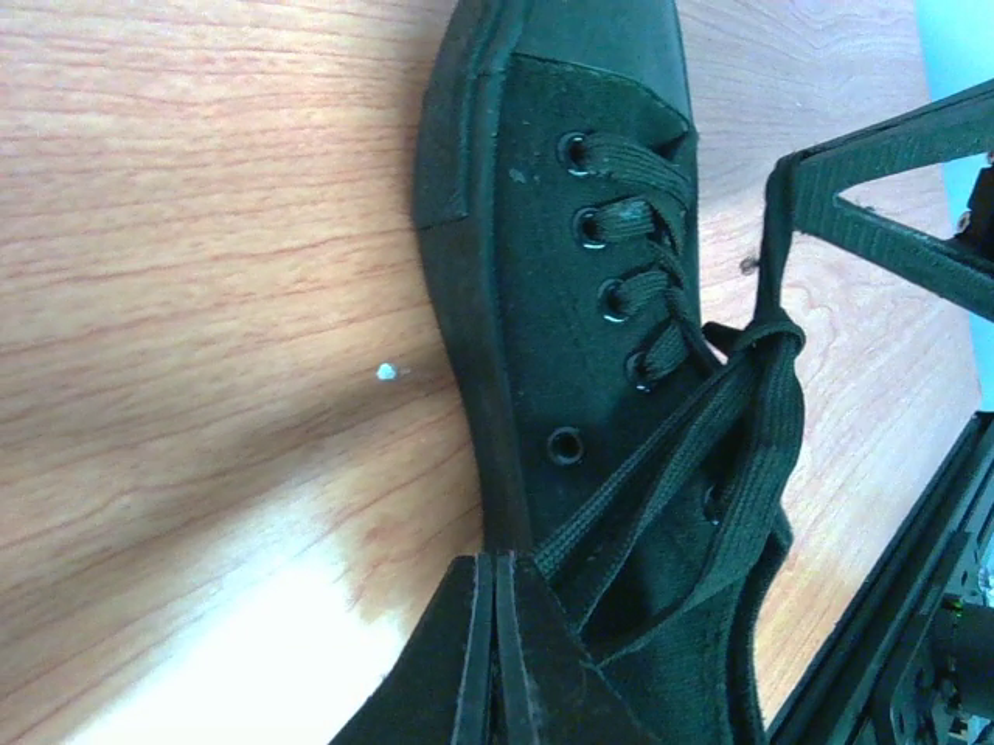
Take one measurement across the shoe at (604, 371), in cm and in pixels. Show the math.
Real size ≈ 7.7 cm
Edges: (459, 382), (793, 357)
Size in the image = √((793 − 459)² + (382 − 357)²) = 335 px
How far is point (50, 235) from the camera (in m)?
0.10
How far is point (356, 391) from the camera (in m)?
0.14
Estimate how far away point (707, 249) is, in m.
0.24
